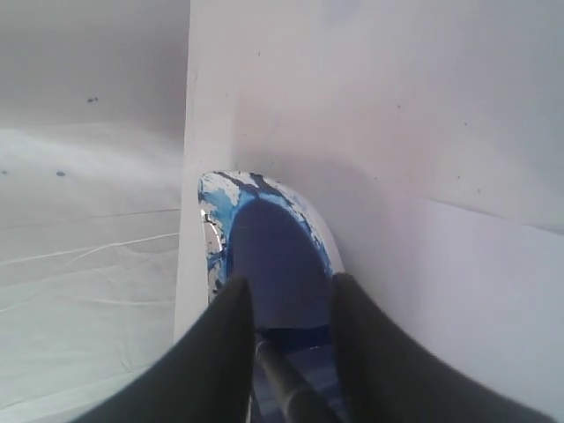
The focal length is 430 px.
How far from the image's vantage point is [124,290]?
0.74 meters

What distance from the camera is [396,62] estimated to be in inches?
7.48

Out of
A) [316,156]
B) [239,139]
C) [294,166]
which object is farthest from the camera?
[239,139]

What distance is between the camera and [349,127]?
224 millimetres

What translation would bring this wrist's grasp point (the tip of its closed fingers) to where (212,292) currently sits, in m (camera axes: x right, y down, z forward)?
(-0.066, 0.061, 0.292)

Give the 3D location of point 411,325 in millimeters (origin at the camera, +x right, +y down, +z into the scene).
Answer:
(58, 60, 196)

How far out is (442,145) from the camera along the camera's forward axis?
0.561 feet

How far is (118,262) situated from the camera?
711 mm

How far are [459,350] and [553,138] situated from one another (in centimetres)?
8.9

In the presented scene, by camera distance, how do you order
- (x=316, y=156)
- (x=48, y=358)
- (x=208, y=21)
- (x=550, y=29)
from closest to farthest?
(x=550, y=29) → (x=316, y=156) → (x=208, y=21) → (x=48, y=358)

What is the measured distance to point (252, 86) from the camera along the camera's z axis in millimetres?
331

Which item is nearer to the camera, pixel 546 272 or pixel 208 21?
pixel 546 272

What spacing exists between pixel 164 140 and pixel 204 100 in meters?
0.19

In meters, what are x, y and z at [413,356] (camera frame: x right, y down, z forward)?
(0.023, 0.029, 0.077)

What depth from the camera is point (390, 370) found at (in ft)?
0.24

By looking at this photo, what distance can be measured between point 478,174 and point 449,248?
32 mm

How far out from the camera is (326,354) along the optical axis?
0.25 meters

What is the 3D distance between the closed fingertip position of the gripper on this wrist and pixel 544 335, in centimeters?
8.6

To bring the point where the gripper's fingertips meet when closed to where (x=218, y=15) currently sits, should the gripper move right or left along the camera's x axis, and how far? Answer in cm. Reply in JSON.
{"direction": "left", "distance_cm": 5.7}

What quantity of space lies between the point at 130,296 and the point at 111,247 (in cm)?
11.6

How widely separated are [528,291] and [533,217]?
0.03 metres

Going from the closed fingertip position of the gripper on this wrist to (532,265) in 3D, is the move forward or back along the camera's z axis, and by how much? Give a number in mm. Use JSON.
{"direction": "forward", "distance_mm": 22}

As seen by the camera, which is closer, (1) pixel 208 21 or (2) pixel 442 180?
(2) pixel 442 180

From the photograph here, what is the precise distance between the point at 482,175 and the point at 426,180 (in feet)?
0.09

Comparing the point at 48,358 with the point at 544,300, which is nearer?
the point at 544,300

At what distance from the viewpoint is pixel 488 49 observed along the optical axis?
15.0 cm

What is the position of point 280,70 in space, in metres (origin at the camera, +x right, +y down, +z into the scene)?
(0.000, -0.081, 0.287)
